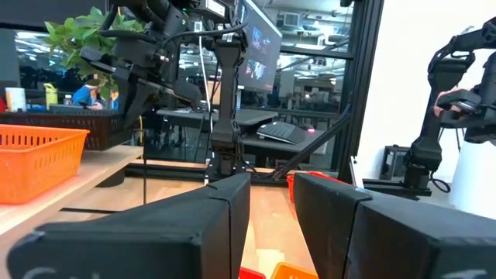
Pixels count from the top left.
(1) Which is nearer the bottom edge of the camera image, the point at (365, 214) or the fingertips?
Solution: The point at (365, 214).
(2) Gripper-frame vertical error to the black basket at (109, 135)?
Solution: 6.4 cm down.
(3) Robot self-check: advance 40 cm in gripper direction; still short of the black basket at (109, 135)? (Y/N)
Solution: N.
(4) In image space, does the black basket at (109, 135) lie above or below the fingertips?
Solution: Above.
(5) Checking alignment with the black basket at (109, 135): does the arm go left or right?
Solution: left
